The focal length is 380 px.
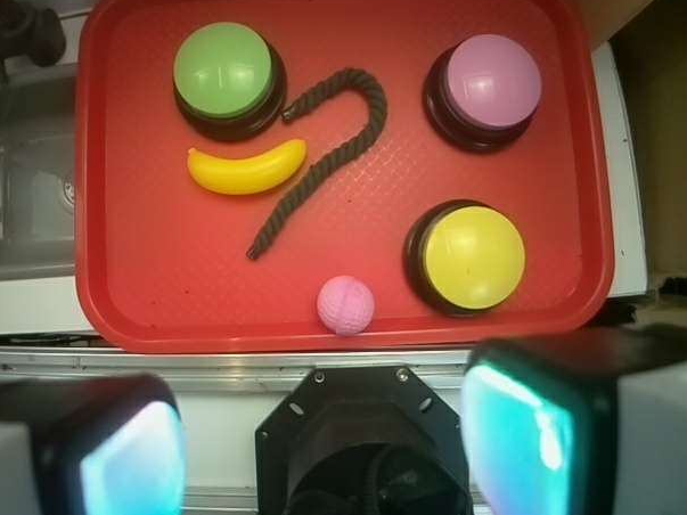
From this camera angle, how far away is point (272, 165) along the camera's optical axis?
0.274 meters

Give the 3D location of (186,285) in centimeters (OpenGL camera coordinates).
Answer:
(-12.1, -2.1, -28.2)

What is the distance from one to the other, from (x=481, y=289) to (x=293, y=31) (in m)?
0.249

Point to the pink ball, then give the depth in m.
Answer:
(346, 304), 0.258 m

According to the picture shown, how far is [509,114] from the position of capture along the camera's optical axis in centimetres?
27.2

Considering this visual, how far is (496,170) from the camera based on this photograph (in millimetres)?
301

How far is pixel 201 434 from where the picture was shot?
0.273 meters

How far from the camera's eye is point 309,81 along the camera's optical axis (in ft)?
0.974

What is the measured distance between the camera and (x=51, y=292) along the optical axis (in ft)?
0.907

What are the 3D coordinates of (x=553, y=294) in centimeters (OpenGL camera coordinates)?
(16.6, -2.9, -29.8)

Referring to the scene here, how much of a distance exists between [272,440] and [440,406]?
0.401 ft

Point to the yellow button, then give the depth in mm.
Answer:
(473, 255), 257 mm

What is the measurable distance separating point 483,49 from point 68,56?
336 millimetres

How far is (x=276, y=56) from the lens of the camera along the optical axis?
0.912ft

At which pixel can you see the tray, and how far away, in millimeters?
(130, 292), 279 millimeters

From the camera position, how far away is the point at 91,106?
276 millimetres

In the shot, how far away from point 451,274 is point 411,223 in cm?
5.6
